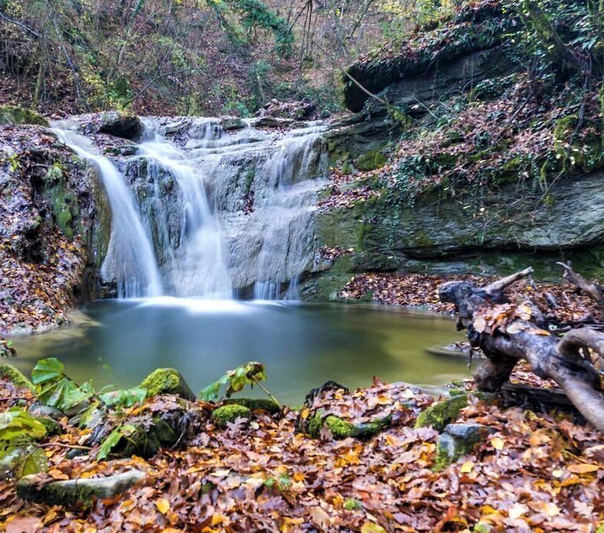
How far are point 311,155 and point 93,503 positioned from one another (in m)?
12.3

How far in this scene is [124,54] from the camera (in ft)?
68.0

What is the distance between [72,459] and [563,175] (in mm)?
9968

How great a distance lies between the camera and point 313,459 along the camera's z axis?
9.79ft

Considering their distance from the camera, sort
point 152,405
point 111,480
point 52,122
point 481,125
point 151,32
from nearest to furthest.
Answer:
point 111,480, point 152,405, point 481,125, point 52,122, point 151,32

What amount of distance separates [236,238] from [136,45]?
45.6 ft

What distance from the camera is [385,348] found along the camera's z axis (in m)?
6.71

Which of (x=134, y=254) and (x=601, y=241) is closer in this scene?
(x=601, y=241)

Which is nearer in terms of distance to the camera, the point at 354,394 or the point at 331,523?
the point at 331,523

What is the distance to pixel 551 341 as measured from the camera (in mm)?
2688

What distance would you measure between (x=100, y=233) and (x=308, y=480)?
1009cm

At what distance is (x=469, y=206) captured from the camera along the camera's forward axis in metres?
10.2

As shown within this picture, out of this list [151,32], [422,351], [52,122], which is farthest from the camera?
[151,32]

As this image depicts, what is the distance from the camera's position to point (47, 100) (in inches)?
682

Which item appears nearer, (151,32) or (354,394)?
(354,394)

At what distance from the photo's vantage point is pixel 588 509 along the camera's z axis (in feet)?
6.10

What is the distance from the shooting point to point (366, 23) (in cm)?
2248

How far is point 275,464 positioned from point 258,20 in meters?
22.9

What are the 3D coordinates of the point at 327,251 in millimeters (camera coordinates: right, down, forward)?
(701, -361, 11617)

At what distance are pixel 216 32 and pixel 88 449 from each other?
2516cm

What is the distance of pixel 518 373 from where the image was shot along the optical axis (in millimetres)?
4559

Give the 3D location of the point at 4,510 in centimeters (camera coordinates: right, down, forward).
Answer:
(-163, 135, 242)

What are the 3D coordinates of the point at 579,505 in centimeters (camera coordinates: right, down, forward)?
(131, 112, 191)
